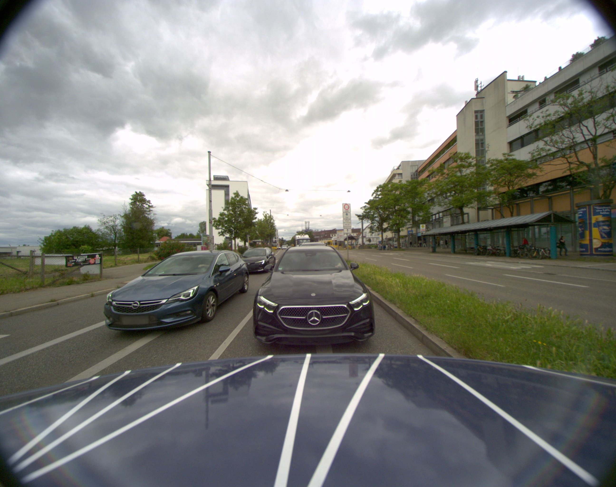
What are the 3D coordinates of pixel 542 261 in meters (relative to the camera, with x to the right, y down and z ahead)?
(17.60, 1.19, 16.34)

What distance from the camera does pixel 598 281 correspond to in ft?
31.7

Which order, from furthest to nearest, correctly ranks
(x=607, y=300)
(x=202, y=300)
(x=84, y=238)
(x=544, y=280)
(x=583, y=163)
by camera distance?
(x=84, y=238) → (x=583, y=163) → (x=544, y=280) → (x=607, y=300) → (x=202, y=300)

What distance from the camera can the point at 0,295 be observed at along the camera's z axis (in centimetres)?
712

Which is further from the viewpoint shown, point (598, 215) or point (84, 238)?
point (84, 238)

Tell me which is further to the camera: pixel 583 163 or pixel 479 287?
pixel 583 163

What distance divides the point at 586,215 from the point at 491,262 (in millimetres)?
6264

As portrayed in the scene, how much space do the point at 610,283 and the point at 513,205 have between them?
18.1 m

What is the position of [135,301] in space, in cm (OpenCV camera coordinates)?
(-302, 97, 376)

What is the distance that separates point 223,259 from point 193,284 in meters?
1.72

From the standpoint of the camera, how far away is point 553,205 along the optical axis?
79.6 feet

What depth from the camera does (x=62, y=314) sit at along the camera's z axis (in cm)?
579

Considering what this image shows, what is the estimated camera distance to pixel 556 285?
8.62 metres

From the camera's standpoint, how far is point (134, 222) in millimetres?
47564

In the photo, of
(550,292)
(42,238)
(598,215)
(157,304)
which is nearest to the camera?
(157,304)

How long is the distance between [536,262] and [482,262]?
3217mm

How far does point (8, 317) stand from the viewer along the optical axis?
535cm

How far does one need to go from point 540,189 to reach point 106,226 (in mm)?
71840

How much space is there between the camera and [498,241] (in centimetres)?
3065

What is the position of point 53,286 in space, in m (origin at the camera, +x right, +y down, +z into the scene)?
(-9.91, 1.57, 8.39)

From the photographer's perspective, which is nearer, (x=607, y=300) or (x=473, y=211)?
(x=607, y=300)

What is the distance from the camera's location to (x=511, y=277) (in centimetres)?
1074

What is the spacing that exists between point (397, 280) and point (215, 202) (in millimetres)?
77101
